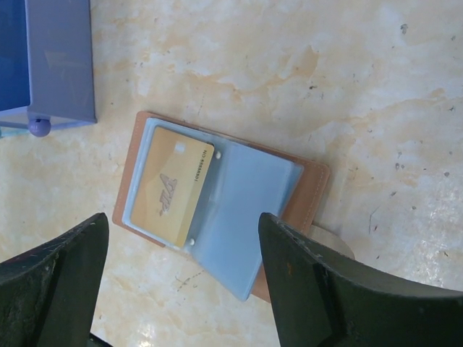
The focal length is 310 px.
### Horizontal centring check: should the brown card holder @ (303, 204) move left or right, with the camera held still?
left

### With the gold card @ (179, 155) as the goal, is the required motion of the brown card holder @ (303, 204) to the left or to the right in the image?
left

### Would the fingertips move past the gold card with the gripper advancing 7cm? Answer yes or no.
no

